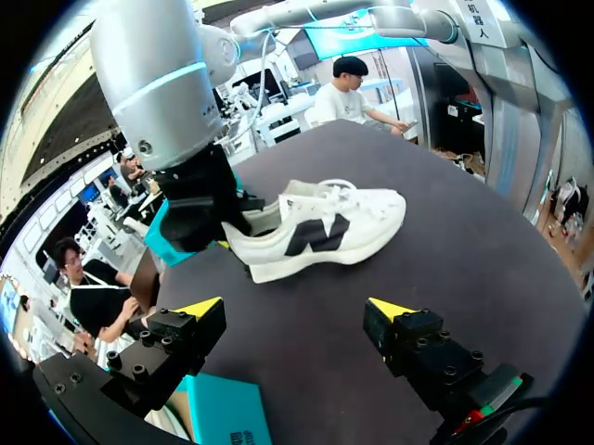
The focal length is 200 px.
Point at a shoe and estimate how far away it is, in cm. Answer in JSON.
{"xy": [329, 222], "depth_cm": 26.4}
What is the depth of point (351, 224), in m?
0.27
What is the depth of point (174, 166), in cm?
15.9
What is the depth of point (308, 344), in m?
0.27
